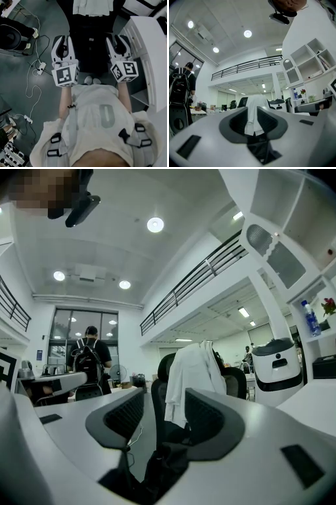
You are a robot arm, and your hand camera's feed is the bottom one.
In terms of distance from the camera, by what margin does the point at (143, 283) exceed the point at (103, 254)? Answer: I'd say 6.7 feet.
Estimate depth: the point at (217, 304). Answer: Roughly 9.6 feet.
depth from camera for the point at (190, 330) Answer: About 15.6 feet.
